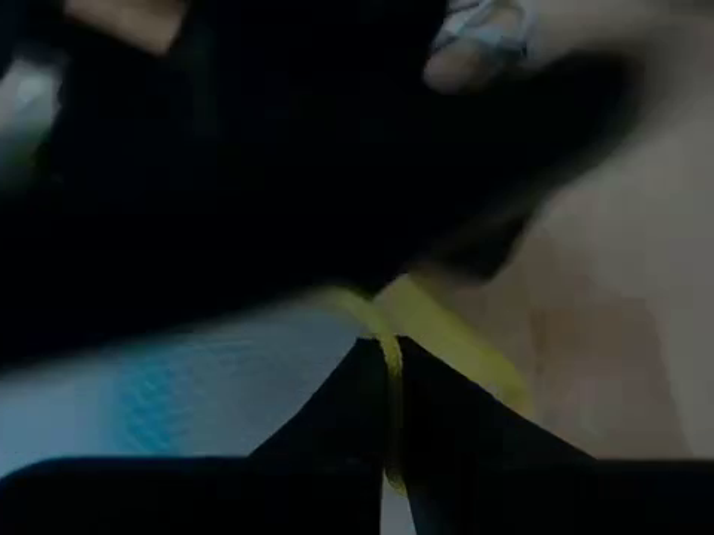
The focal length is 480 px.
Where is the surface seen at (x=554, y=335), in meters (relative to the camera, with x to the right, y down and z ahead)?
(0.078, 0.027, 0.193)

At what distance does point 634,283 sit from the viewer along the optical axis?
19.1 cm

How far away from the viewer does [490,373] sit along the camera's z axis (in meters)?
0.196

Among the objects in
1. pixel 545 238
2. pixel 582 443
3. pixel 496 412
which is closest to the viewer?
pixel 496 412

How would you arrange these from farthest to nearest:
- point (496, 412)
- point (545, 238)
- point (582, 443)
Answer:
point (545, 238), point (582, 443), point (496, 412)

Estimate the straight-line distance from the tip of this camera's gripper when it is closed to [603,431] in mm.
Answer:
114

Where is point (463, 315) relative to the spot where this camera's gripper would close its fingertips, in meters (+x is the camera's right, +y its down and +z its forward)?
(0.039, 0.001, 0.098)

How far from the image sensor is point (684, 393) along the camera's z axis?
173mm

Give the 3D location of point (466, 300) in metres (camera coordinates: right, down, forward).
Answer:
(0.047, 0.015, 0.209)

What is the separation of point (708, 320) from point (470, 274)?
3.53 inches

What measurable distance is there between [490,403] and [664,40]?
0.739 feet

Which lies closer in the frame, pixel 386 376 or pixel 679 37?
pixel 386 376

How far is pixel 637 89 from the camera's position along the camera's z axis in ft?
0.710

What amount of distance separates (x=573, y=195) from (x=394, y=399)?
158 mm

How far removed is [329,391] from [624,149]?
0.632ft

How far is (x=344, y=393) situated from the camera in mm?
74

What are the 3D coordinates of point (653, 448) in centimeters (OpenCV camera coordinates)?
(10.4, 6.3, 17.0)

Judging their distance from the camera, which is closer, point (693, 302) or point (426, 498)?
point (426, 498)

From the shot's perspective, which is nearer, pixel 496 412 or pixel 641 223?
pixel 496 412

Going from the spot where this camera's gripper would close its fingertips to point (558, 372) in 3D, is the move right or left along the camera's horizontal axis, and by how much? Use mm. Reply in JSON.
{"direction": "right", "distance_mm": 72}

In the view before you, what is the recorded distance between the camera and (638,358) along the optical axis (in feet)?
0.594

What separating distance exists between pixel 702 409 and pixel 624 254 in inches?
2.43

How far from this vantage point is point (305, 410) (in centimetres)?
6.9

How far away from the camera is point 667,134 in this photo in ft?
0.675

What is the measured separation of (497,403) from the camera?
2.86 inches

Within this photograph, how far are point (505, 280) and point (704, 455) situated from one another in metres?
0.090

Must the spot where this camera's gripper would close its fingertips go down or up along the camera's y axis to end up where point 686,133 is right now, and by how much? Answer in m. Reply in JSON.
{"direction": "up", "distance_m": 0.076}
